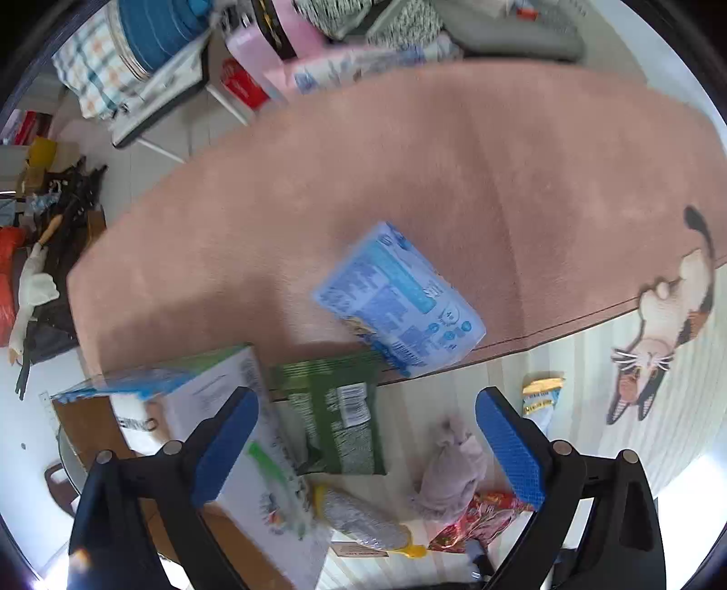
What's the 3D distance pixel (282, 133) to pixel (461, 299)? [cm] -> 18.0 cm.
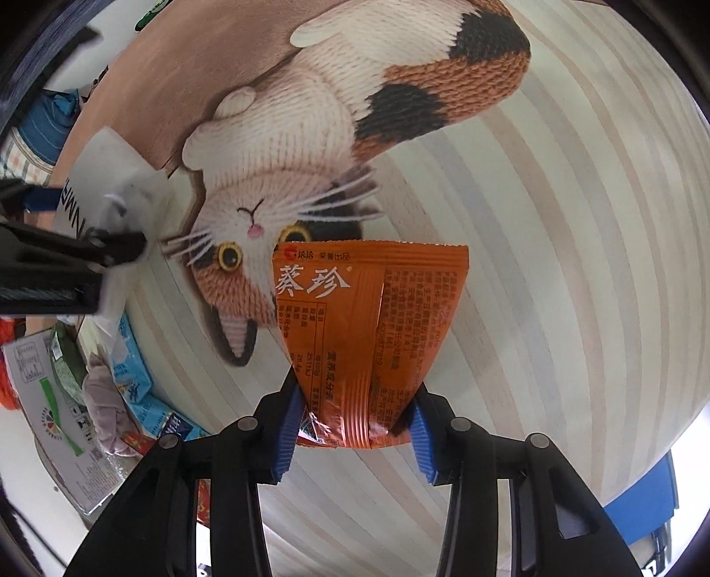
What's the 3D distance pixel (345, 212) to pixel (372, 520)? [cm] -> 18.1 cm.
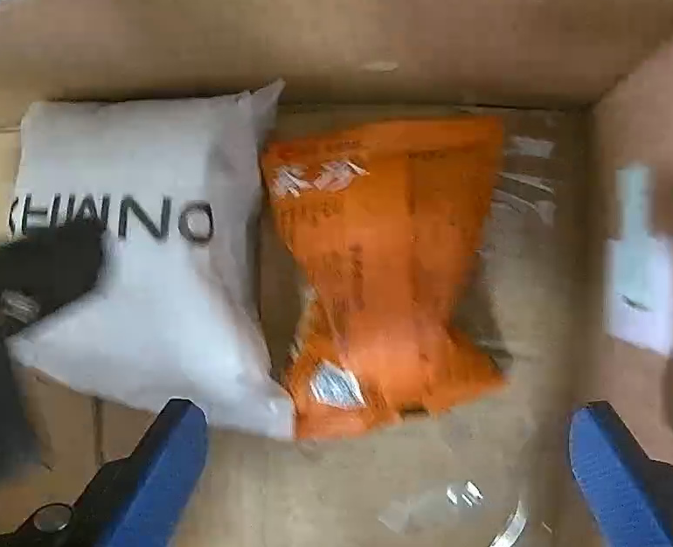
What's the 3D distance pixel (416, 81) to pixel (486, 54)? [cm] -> 2.9 cm.
